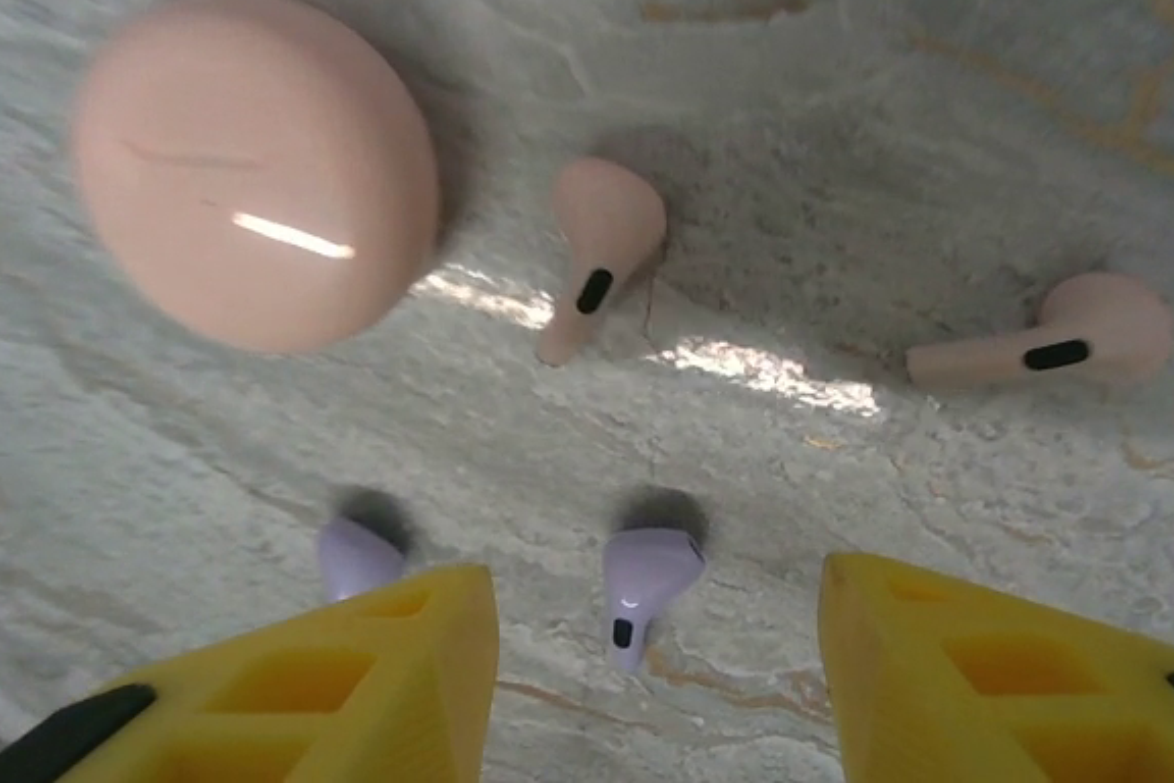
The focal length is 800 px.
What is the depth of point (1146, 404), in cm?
11.3
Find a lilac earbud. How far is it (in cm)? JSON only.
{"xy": [357, 563], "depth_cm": 13.5}
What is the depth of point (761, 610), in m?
0.14
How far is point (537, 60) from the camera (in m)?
0.11
